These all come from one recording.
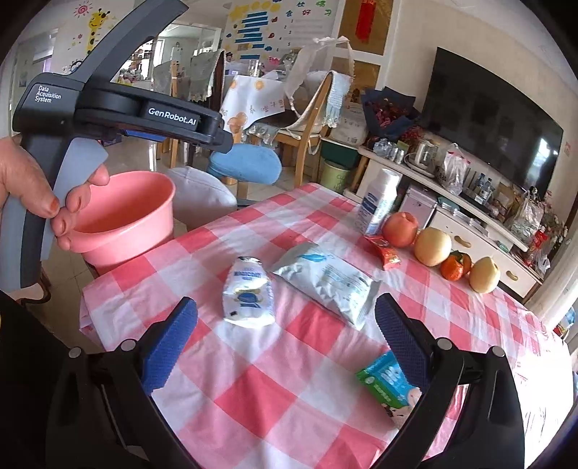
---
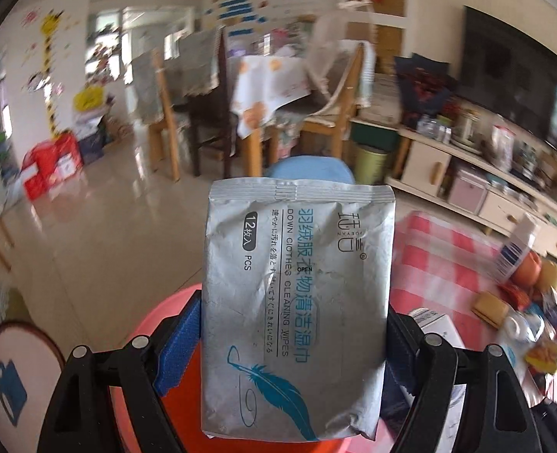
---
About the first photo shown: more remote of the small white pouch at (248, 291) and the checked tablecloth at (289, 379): the small white pouch
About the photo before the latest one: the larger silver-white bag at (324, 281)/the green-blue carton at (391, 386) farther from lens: the larger silver-white bag
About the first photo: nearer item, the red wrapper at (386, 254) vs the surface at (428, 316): the surface at (428, 316)
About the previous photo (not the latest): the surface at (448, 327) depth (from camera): 26.1cm
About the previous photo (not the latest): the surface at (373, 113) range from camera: 121.9cm
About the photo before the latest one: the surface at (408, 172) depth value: 121.7cm
